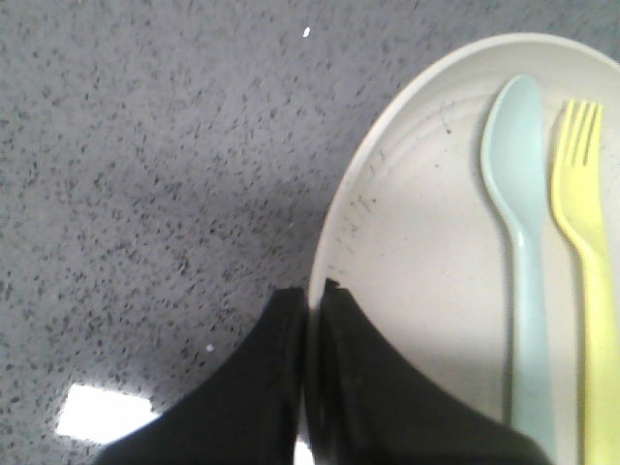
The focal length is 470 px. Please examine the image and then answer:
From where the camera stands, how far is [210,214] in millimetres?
220

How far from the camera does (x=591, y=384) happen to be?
16.9 cm

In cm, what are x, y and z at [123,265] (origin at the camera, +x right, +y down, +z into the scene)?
(-8.3, 2.4, 21.1)

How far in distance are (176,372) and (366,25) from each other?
0.194m

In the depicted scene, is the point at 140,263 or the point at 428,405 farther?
the point at 140,263

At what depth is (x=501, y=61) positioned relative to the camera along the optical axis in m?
0.159

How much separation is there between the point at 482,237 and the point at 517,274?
19 mm

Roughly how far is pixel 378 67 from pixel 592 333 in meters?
0.156

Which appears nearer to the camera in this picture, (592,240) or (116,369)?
(592,240)

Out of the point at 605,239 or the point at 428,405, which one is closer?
the point at 428,405

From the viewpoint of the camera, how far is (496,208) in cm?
17.0

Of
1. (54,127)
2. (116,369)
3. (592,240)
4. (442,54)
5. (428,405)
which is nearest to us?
(428,405)

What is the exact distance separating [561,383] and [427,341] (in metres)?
0.056

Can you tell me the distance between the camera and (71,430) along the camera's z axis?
7.61 inches

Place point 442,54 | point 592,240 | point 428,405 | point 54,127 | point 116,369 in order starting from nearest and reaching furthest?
point 428,405 < point 592,240 < point 116,369 < point 54,127 < point 442,54

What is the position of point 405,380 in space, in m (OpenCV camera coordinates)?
(0.015, 0.027, 0.077)

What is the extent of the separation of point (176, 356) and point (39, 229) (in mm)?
82

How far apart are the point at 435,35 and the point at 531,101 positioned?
4.04 inches

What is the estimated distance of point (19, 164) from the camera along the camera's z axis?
21.6 cm

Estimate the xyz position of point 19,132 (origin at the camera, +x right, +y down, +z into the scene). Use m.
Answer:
(-0.133, -0.036, 0.220)

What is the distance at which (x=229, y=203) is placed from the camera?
222mm

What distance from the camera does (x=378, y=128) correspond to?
133 mm

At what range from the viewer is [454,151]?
16.4 centimetres
